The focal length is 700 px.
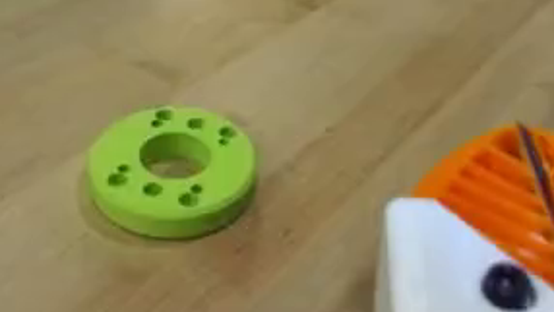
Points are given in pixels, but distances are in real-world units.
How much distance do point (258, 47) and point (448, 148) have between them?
0.16 meters

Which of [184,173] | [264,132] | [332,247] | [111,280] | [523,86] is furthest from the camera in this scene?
[523,86]

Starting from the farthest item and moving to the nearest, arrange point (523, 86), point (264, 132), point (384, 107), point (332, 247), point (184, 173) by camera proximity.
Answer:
1. point (523, 86)
2. point (384, 107)
3. point (264, 132)
4. point (184, 173)
5. point (332, 247)

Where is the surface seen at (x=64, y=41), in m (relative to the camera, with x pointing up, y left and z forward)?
(0.079, 0.144, 0.499)

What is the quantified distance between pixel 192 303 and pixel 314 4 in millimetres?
307

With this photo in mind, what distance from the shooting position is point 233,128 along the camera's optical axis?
1.349 feet

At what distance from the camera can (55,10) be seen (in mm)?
529

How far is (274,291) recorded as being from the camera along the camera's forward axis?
0.35 meters

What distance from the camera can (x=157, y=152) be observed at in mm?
407

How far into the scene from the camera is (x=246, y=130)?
1.461 feet

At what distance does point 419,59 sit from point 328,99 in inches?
3.79

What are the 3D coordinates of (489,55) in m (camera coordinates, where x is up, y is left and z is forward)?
(0.079, -0.167, 0.538)

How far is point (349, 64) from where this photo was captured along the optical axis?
51.0cm

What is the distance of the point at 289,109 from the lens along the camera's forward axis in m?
0.46

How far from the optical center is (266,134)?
1.455 ft

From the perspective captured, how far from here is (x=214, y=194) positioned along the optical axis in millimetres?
373

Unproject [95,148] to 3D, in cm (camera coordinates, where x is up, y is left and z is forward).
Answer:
(0.5, 9.6, 39.0)

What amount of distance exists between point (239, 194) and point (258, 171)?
43 millimetres

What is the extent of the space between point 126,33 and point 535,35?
1.076 feet

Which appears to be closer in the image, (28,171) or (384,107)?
(28,171)

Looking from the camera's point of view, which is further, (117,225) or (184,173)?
(184,173)

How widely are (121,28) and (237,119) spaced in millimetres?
131

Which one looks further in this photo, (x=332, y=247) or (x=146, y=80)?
(x=146, y=80)
